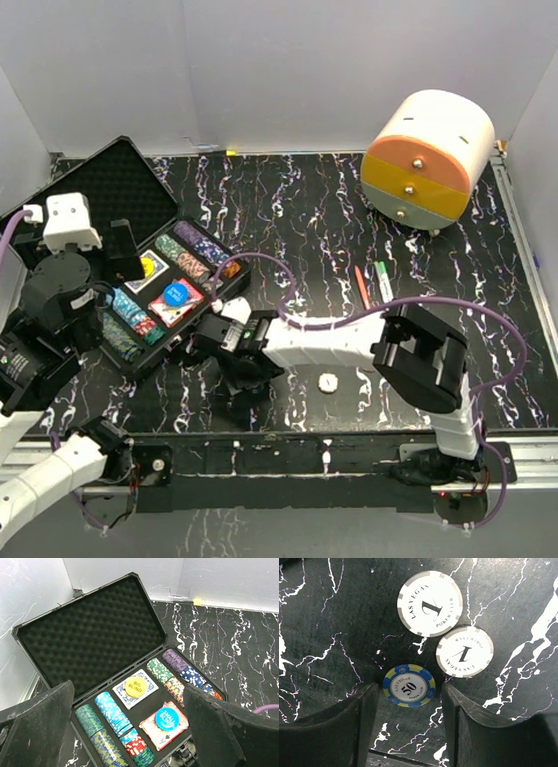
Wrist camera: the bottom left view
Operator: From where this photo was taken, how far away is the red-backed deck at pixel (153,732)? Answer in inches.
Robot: Somewhere near 15.5 in.
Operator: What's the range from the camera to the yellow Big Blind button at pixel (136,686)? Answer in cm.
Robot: Looks like 43.5 cm.
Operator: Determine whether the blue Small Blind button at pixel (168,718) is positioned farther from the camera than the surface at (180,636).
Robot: nope
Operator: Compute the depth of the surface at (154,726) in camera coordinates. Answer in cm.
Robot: The depth is 39.8 cm.
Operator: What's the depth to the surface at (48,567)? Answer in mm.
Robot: Depth: 560 mm.
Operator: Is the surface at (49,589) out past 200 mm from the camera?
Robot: yep
